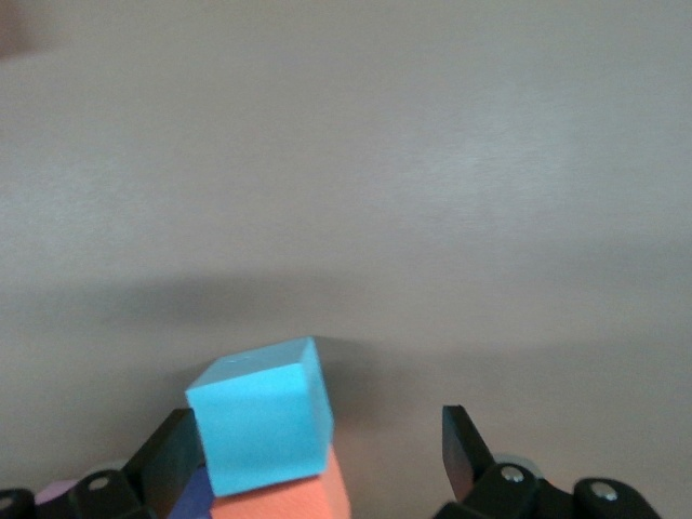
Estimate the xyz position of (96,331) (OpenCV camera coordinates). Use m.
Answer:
(-0.158, 0.044, 0.260)

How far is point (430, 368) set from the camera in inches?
10.53

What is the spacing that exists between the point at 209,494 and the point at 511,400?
189 mm

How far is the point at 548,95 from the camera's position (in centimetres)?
25.7

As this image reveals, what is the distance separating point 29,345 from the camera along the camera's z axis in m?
0.260

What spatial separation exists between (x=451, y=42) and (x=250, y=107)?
5.09 inches

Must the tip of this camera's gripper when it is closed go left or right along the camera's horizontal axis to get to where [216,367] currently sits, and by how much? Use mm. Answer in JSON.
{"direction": "left", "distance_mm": 64}

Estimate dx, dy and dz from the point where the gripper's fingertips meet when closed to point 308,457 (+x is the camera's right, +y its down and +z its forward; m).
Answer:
(-0.009, 0.039, 0.044)

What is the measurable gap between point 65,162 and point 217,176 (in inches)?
3.73

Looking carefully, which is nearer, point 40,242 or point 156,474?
point 156,474

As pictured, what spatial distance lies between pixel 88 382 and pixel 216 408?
11.5cm

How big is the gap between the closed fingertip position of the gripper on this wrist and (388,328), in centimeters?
10.9

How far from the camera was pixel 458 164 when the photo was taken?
0.851 feet

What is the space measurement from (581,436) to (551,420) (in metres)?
0.023

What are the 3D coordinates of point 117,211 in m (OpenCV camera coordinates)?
(-0.143, -0.031, 0.257)

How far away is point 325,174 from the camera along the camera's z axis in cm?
25.8

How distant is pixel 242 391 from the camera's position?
8.06 inches

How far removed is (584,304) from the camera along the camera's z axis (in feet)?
0.872

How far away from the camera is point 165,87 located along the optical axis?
0.254 m

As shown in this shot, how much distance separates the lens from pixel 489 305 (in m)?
0.265

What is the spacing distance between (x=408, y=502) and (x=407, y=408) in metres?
0.064

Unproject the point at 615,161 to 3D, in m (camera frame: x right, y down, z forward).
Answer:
(0.168, -0.063, 0.260)

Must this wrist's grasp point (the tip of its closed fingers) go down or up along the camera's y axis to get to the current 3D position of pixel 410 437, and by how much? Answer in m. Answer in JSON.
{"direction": "down", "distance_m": 0.055}

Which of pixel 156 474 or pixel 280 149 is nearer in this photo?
pixel 156 474
